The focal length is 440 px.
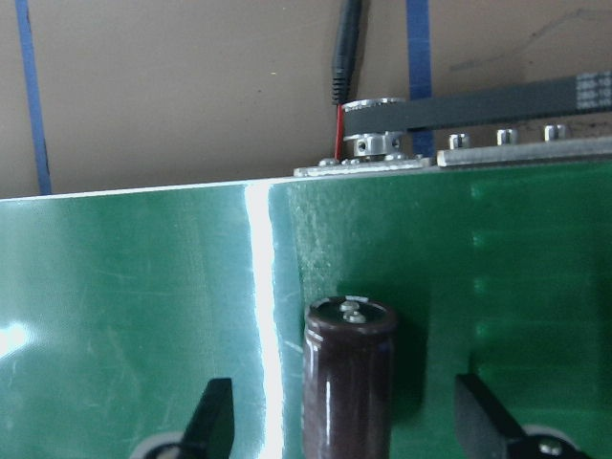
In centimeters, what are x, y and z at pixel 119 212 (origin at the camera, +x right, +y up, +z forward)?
(-8.4, 0.6, 19.3)

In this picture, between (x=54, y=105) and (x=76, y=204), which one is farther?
(x=54, y=105)

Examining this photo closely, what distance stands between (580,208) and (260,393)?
0.439ft

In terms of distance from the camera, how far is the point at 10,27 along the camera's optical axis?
28.0 centimetres

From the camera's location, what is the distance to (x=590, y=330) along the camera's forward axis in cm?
13.7

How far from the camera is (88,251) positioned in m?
0.201

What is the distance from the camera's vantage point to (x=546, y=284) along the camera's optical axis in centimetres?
13.9

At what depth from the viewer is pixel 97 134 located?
26.9cm

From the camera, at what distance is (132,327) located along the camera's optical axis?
0.651ft

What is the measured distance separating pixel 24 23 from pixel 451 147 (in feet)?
0.921

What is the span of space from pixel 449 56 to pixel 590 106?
0.271ft

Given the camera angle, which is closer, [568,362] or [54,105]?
[568,362]

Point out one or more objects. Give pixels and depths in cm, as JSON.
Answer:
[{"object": "capacitor", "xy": [348, 353], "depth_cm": 13.7}, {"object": "green belt", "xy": [123, 316], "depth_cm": 19.9}]

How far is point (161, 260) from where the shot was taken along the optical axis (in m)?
0.189

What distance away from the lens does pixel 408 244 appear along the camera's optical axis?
0.152 m

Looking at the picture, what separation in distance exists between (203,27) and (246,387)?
0.185 m

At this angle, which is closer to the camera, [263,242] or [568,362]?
[568,362]

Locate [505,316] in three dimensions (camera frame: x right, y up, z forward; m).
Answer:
(0.063, -0.029, 0.145)
